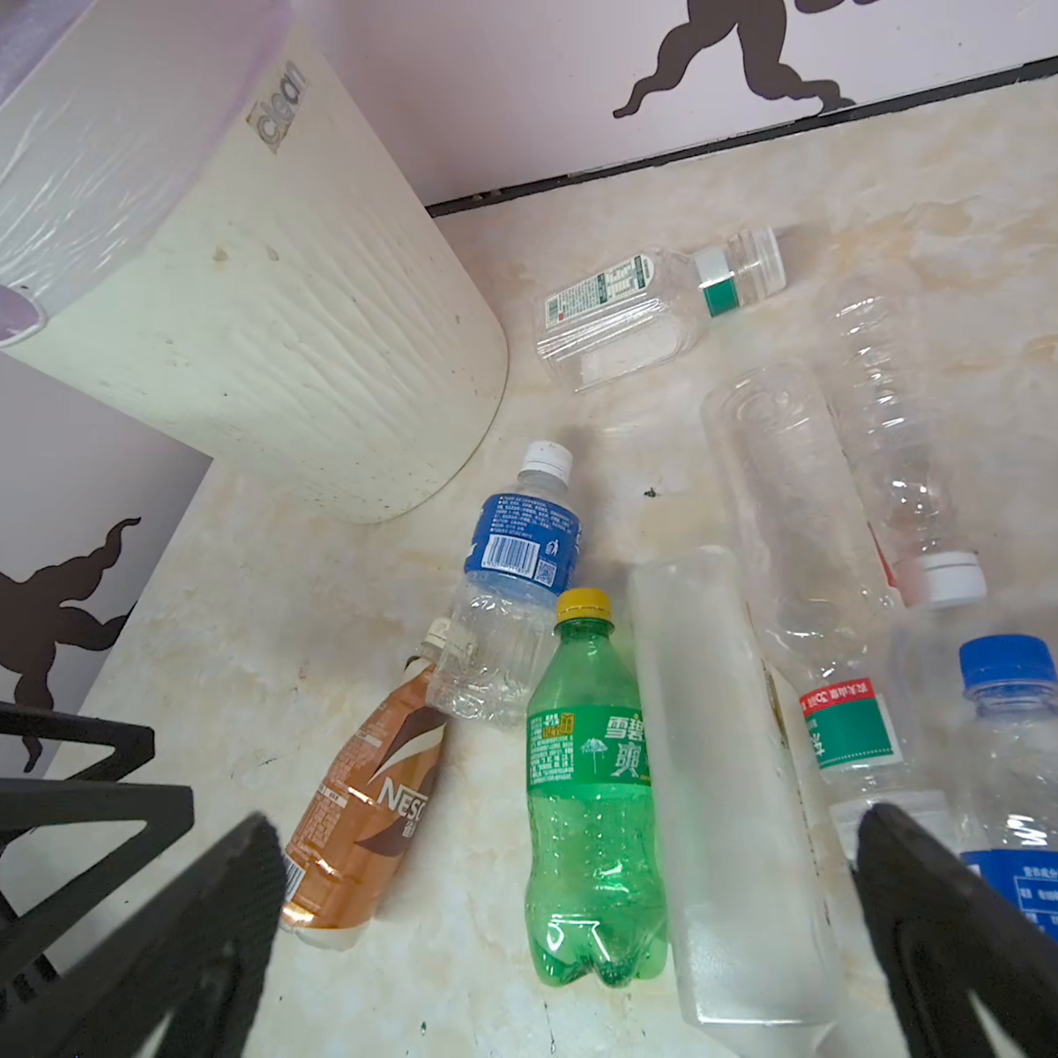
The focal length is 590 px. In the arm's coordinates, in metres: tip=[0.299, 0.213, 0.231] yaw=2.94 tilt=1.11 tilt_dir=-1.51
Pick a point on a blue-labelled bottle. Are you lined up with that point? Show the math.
Blue-labelled bottle: at (1053, 813)
Going straight down, the gripper lands at: (770, 880)
Gap right in the image ≈ 0.093 m
Gap up in the image ≈ 0.015 m
Image right, in the arm's axes = (cos(yaw), sin(yaw)) = (cos(2.94), sin(2.94)) = (-0.980, 0.200)
Image up, in the arm's axes = (-sin(yaw), cos(yaw)) = (-0.200, -0.980)
Move = gap right × image right + gap up × image up = 0.093 × (-0.980, 0.200) + 0.015 × (-0.200, -0.980) = (-0.094, 0.004) m
New position = tip + move = (0.299, 0.213) + (-0.094, 0.004) = (0.205, 0.217) m
Length of the move = √((-0.094)² + 0.004²) = 0.094 m
Lined up (within 0.02 m)? 0.094 ≥ 0.02, so no
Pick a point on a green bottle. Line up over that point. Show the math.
Green bottle: at (594, 887)
Going straight down, the gripper lands at: (770, 880)
Gap right in the image ≈ -0.071 m
Gap up in the image ≈ -0.001 m
Image right, in the arm's axes = (cos(yaw), sin(yaw)) = (cos(2.94), sin(2.94)) = (-0.980, 0.200)
Image up, in the arm's axes = (-sin(yaw), cos(yaw)) = (-0.200, -0.980)
Move = gap right × image right + gap up × image up = -0.071 × (-0.980, 0.200) + (-0.001) × (-0.200, -0.980) = (0.070, -0.013) m
New position = tip + move = (0.299, 0.213) + (0.070, -0.013) = (0.369, 0.200) m
Length of the move = √(0.070² + (-0.013)²) = 0.071 m
Already lined up (within 0.02 m)? 0.071 ≥ 0.02, so no
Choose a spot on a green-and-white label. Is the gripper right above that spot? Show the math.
Green-and-white label: at (583, 743)
Going straight down, the gripper lands at: (770, 880)
Gap right in the image ≈ -0.072 m
Gap up in the image ≈ 0.051 m
Image right, in the arm's axes = (cos(yaw), sin(yaw)) = (cos(2.94), sin(2.94)) = (-0.980, 0.200)
Image up, in the arm's axes = (-sin(yaw), cos(yaw)) = (-0.200, -0.980)
Move = gap right × image right + gap up × image up = -0.072 × (-0.980, 0.200) + 0.051 × (-0.200, -0.980) = (0.060, -0.064) m
New position = tip + move = (0.299, 0.213) + (0.060, -0.064) = (0.359, 0.149) m
Length of the move = √(0.060² + (-0.064)²) = 0.088 m
Lined up (within 0.02 m)? 0.088 ≥ 0.02, so no
